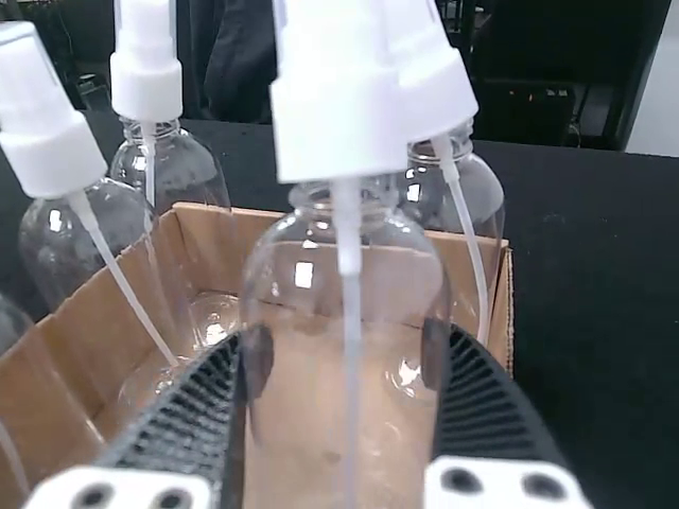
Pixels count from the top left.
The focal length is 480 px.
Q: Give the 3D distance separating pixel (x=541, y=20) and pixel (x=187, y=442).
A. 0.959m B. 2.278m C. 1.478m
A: C. 1.478m
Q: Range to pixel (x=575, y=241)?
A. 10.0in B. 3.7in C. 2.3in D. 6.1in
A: A. 10.0in
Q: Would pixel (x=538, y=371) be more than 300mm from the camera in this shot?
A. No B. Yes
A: A. No
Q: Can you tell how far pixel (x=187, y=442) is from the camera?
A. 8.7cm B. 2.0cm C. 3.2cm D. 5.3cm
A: A. 8.7cm
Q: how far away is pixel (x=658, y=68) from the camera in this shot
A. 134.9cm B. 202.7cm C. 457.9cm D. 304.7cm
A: A. 134.9cm
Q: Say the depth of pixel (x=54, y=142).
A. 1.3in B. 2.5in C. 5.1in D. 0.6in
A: C. 5.1in
